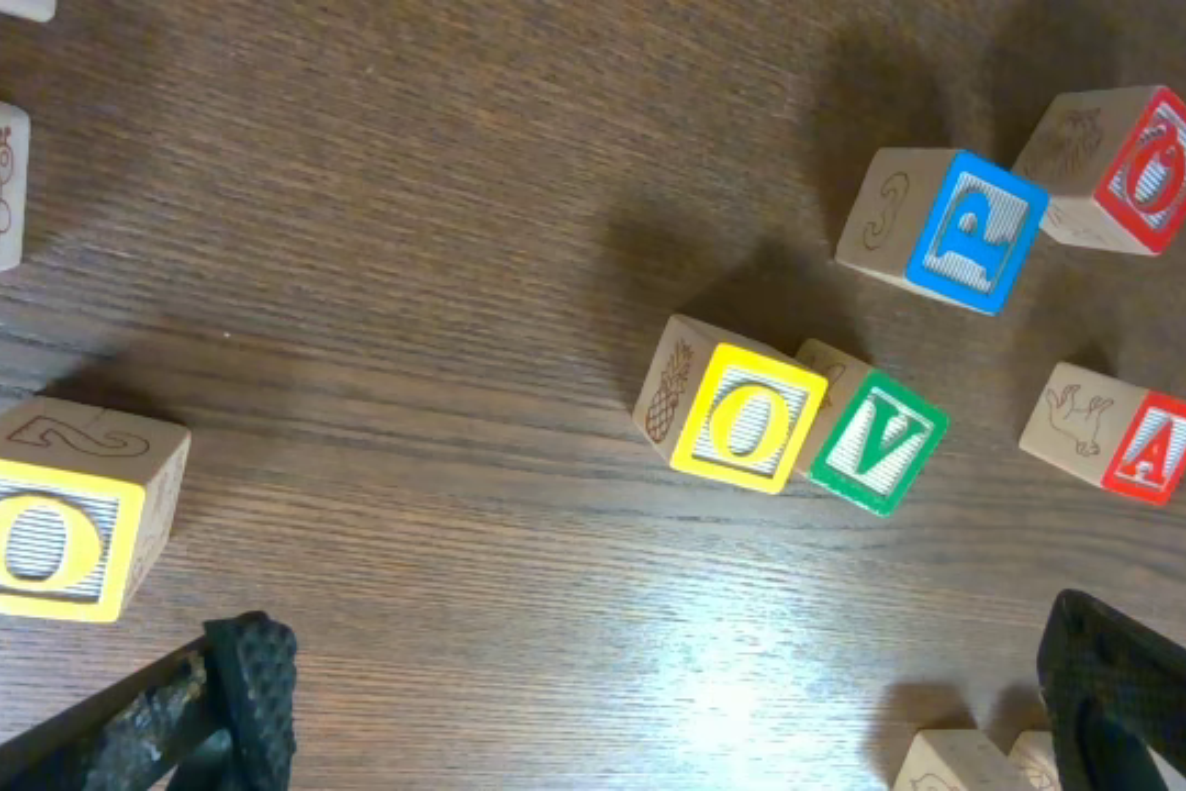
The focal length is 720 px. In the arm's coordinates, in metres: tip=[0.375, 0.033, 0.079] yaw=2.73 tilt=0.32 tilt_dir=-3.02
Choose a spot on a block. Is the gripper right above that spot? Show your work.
Block: at (60, 480)
Going straight down, the gripper lands at: (542, 429)
Error right in the image ≈ -0.089 m
Error up in the image ≈ 0.008 m, after correcting for the viewing angle (in raw pixels, the point is below the landing spot)
Image right, in the arm's axes = (cos(yaw), sin(yaw)) = (cos(2.73), sin(2.73)) = (-0.916, 0.400)
Image up, in the arm's axes = (-sin(yaw), cos(yaw)) = (-0.400, -0.916)
Move = error right * image right + error up * image up = -0.089 * (-0.916, 0.400) + 0.008 * (-0.400, -0.916) = (0.078, -0.043) m
Target = tip + move = (0.375, 0.033) + (0.078, -0.043) = (0.453, -0.010) m
Distance to move = sqrt(0.078^2 + (-0.043)^2) = 0.089 m
Lined up (within 0.02 m)? 0.089 >= 0.02, so no
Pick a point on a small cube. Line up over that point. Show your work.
Small cube: at (1114, 431)
Going straight down, the gripper lands at: (542, 429)
Error right in the image ≈ 0.155 m
Error up in the image ≈ -0.005 m
Image right, in the arm's axes = (cos(yaw), sin(yaw)) = (cos(2.73), sin(2.73)) = (-0.916, 0.400)
Image up, in the arm's axes = (-sin(yaw), cos(yaw)) = (-0.400, -0.916)
Move = error right * image right + error up * image up = 0.155 * (-0.916, 0.400) + (-0.005) * (-0.400, -0.916) = (-0.140, 0.067) m
Target = tip + move = (0.375, 0.033) + (-0.140, 0.067) = (0.235, 0.100) m
Distance to move = sqrt((-0.140)^2 + 0.067^2) = 0.155 m
Lined up to begin with (within 0.02 m)? 0.155 >= 0.02, so no
